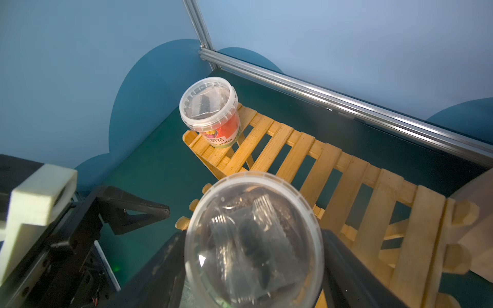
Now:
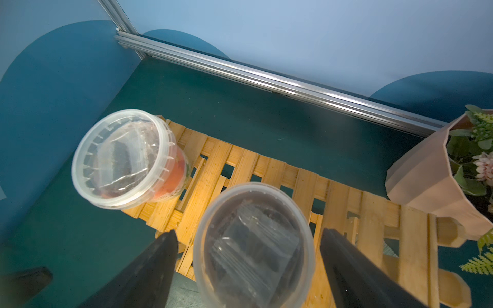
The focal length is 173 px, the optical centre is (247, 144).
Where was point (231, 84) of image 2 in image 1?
[282, 95]
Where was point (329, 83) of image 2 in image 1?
[379, 100]
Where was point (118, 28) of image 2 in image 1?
[201, 46]
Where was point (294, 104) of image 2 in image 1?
[340, 119]
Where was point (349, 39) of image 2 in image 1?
[402, 57]
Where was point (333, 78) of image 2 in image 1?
[383, 96]
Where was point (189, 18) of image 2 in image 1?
[256, 38]
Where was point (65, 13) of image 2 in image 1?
[172, 34]
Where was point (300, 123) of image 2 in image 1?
[344, 137]
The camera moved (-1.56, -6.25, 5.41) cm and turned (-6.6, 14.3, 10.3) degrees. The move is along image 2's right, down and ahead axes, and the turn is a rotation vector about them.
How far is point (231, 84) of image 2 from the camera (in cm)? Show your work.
Match in image 1: (282, 95)
Lens distortion: small
With the camera's turn undone = (282, 95) rotated by (6.6, -14.3, -10.3) degrees = (228, 72)
Shift in y = 72 − 84 = -12 px
Pixels from centre = 72 − 144 = -72 px
Depth = (focal length × move down − pixels from centre × move ahead) ÷ shift = (173 × (-6.25) − (-72) × 5.41) ÷ (-12) = (-1081.25 − (-389.52)) ÷ (-12) = -691.73 ÷ (-12) = 57.6 cm
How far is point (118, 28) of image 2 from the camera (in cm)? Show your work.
Match in image 1: (201, 46)
Lens distortion: small, but non-square pixels can throw off triangulation
Depth by eye ≈ 56.2 cm
